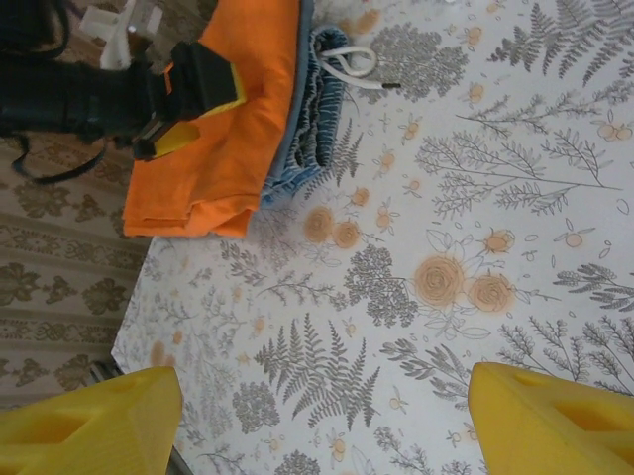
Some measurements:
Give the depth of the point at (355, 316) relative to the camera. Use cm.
35.1 centimeters, roughly.

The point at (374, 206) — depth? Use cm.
Roughly 36.6 centimeters.

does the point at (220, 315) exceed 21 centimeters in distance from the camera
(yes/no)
Yes.

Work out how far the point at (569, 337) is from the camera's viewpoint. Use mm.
It's about 242 millimeters away.

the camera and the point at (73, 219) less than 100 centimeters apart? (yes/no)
Yes.

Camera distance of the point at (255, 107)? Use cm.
Approximately 37.9 centimeters.

